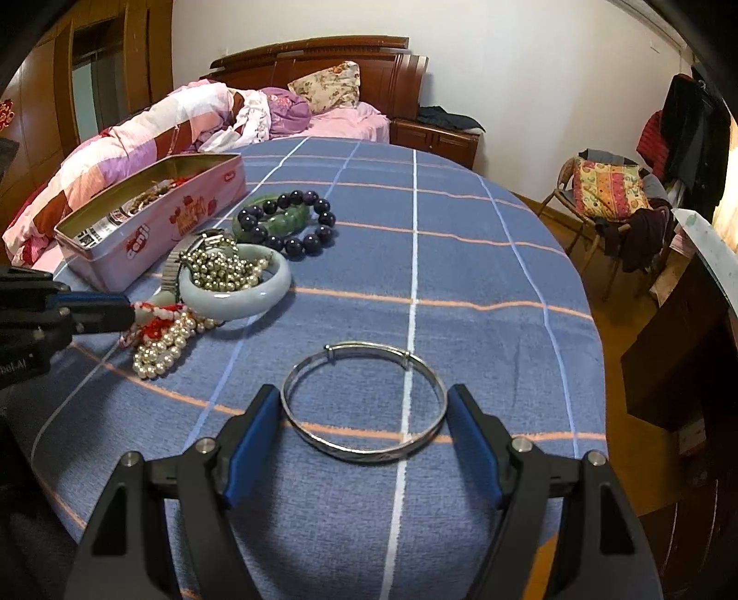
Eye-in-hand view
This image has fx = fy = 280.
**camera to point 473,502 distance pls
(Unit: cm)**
I'd say 8.9 centimetres.

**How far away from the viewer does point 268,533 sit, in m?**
The depth is 0.079 metres.

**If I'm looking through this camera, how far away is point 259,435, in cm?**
Estimated at 8.9 centimetres.

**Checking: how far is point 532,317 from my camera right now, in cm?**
Roughly 16.0 centimetres from the viewpoint.

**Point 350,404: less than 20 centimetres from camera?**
yep

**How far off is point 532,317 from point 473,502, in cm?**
Close to 12.2 centimetres.

